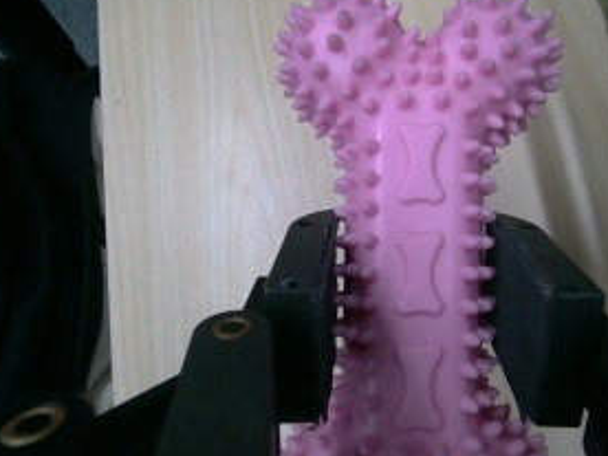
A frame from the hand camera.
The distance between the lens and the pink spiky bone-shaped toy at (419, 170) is 3 in.
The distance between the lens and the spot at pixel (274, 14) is 9 in.
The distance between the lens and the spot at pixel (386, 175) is 3 in.
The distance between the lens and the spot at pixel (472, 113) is 3 in.
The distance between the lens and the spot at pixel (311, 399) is 3 in.
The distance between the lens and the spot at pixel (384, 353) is 3 in.
